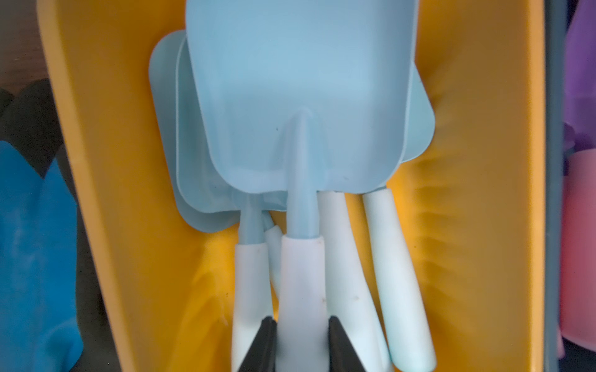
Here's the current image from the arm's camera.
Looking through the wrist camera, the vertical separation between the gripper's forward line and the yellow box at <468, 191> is 4.5 centimetres up.
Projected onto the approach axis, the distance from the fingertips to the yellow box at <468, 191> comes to 3.4 centimetres.
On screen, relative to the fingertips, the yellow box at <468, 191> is higher.
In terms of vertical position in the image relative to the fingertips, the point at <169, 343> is further down.
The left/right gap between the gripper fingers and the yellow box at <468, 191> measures 8.6 centimetres right.
